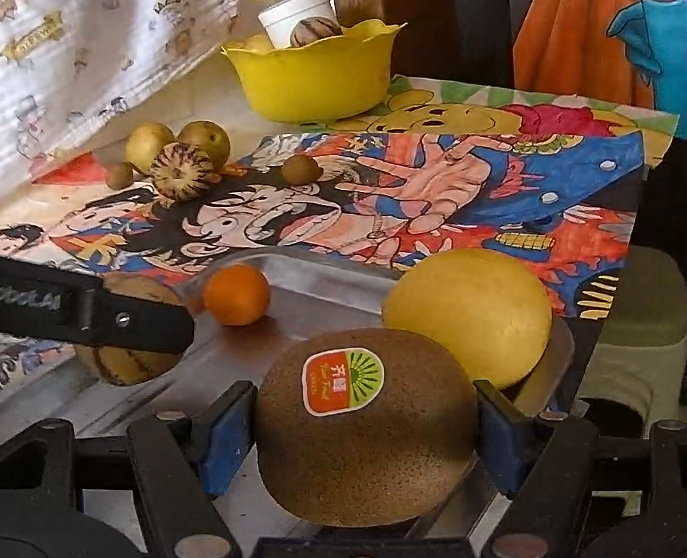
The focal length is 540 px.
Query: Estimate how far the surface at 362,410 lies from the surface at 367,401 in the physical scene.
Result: 2 millimeters
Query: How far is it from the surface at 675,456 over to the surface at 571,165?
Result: 314 millimeters
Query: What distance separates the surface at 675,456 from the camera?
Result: 71 millimeters
